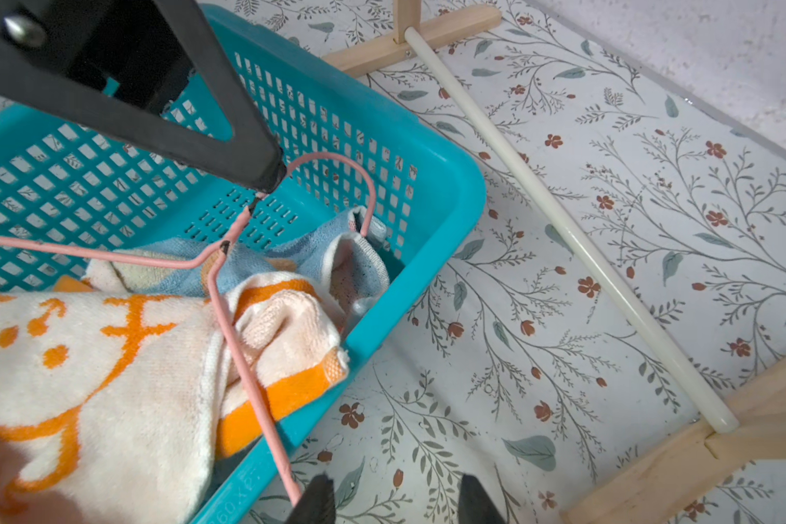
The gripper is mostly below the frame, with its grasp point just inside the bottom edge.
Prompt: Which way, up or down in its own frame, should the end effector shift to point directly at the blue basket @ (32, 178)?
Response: up

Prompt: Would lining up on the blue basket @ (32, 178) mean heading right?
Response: no

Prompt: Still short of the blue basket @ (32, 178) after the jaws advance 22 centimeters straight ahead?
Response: no

